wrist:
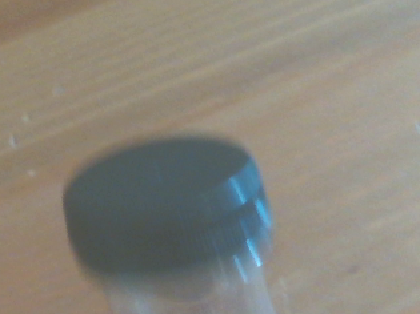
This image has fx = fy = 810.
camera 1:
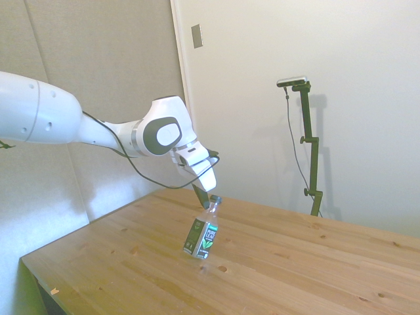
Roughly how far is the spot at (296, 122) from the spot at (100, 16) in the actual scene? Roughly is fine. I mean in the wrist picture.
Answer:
Around 4 inches.
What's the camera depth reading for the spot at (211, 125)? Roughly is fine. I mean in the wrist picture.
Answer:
Roughly 14 inches from the viewpoint.
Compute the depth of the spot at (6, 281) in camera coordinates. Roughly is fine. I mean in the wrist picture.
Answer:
Somewhere near 13 inches.
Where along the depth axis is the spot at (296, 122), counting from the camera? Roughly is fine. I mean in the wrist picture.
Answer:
Its depth is about 14 inches.
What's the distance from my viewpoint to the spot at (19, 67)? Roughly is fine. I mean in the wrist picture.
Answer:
It's roughly 14 inches from the lens.
